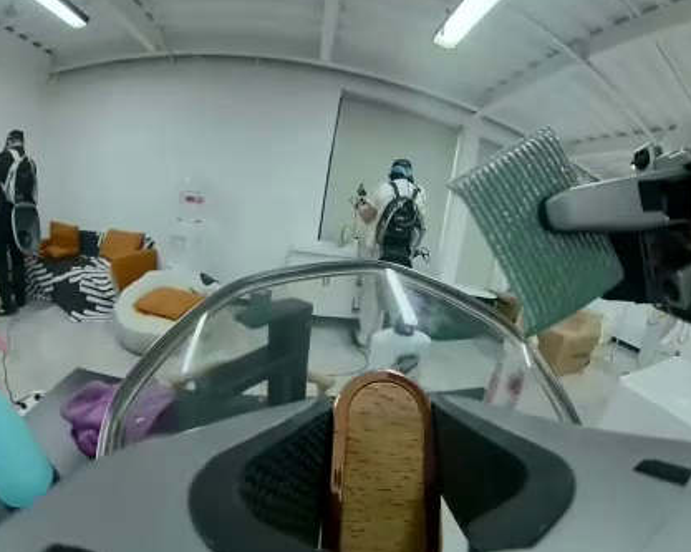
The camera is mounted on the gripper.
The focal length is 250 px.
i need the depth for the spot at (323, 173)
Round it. 104 in.
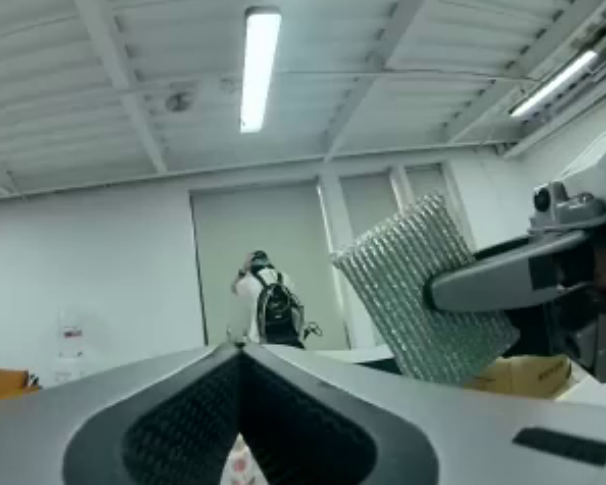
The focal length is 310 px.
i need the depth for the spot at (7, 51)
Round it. 44 in.
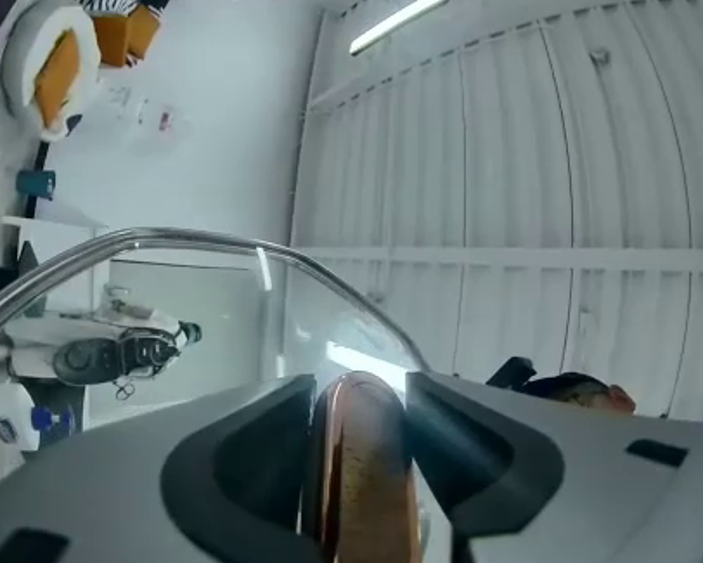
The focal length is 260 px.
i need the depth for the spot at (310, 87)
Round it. 116 in.
